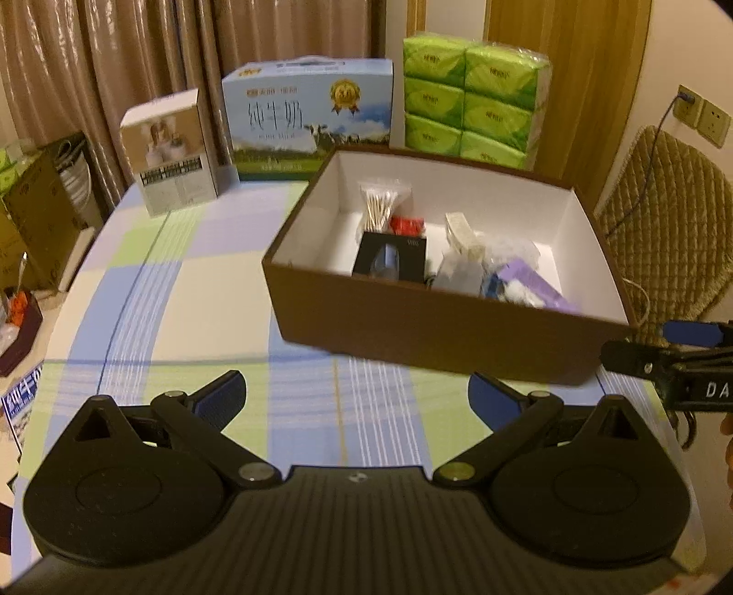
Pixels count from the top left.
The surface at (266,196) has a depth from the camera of 55.4 centimeters.
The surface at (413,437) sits 29.4 centimeters from the camera.
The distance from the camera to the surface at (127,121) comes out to 39.7 centimeters.
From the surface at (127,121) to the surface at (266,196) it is 28.0 centimeters.
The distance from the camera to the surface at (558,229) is 43.7 centimeters.
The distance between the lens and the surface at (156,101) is 43.9 centimeters.
